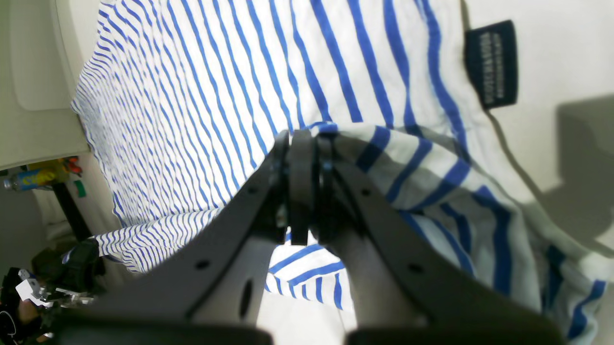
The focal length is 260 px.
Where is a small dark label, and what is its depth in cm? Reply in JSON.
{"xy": [491, 58], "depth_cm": 10.2}
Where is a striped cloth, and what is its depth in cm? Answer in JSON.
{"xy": [214, 73], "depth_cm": 21.9}
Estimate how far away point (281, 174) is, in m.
0.093
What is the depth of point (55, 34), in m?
0.525
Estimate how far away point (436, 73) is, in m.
0.114
